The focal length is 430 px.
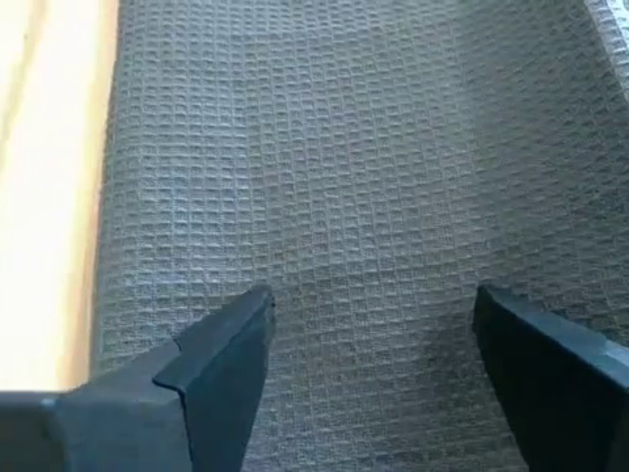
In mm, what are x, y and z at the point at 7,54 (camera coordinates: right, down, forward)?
(-121, -72, 176)

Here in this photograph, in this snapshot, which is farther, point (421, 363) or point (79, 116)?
point (79, 116)

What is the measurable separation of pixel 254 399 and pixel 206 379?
27 millimetres

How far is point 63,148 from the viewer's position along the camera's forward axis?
0.156 meters

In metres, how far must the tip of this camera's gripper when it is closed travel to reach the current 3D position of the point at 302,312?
0.026

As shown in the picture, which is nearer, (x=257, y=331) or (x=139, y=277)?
(x=257, y=331)

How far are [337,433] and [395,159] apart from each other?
8.2 centimetres

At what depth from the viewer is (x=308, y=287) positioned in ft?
0.401

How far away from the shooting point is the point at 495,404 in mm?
105

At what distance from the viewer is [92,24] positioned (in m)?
0.175

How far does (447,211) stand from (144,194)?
94 mm

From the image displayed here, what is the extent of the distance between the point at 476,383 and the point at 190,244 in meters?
0.090

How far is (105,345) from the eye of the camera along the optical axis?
0.387ft

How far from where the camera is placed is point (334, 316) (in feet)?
0.388

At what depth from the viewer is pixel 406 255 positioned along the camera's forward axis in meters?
0.123

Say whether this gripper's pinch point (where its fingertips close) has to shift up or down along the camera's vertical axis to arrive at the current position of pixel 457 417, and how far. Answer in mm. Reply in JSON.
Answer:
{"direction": "down", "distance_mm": 28}

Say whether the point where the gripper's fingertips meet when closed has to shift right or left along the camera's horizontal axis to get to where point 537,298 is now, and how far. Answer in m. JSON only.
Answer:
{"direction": "right", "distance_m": 0.041}

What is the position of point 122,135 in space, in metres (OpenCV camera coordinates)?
(-0.064, -0.034, 0.148)

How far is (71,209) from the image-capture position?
147 mm

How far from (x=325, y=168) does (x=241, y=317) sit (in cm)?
6.7

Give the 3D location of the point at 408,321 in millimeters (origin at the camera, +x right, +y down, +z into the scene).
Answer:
(26, 24, 116)

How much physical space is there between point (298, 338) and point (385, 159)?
2.44 inches

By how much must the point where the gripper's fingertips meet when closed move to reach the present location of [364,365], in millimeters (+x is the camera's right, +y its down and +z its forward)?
(-5, 16, 5)

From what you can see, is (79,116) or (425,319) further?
(79,116)

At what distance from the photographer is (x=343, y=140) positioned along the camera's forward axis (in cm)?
13.9
